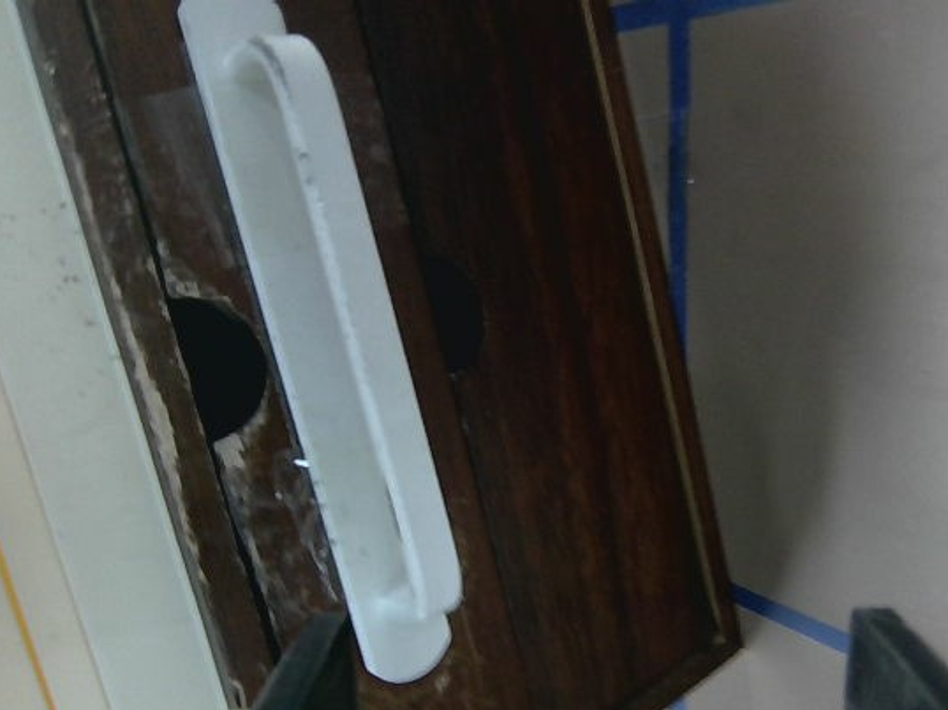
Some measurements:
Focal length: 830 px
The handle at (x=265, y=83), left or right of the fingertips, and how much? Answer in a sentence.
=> The sideways correction needed to align the end effector with the handle at (x=265, y=83) is 3.4 inches to the left.
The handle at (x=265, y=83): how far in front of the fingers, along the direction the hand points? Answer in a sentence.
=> Along the tool axis, the handle at (x=265, y=83) sits beyond the tool tip by 3.2 inches.
